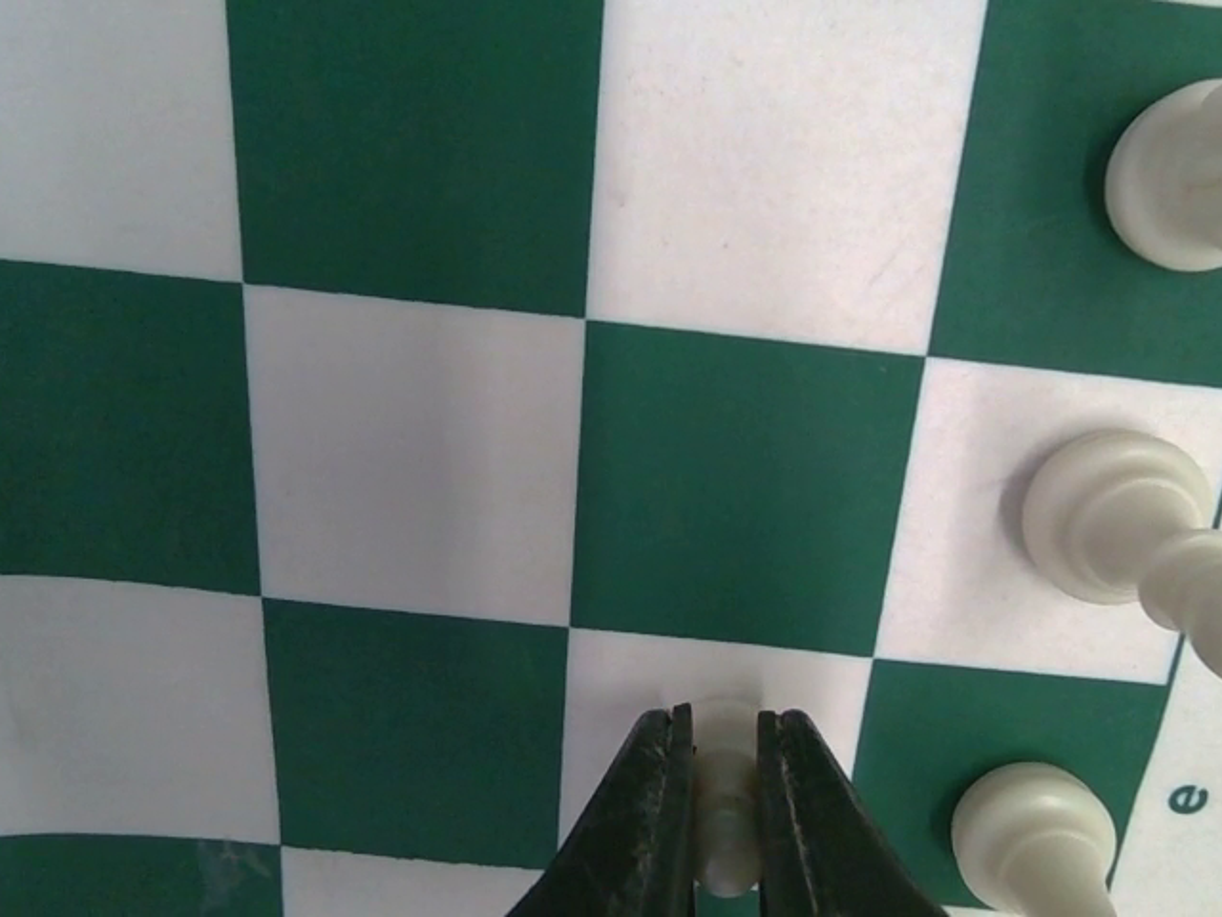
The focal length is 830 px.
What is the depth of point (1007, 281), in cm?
8.8
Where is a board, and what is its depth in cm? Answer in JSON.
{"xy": [510, 352], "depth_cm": 9.0}
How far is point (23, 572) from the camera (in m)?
0.10
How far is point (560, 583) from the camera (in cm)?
9.8
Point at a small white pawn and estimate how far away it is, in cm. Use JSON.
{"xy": [1033, 830], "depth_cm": 9.8}
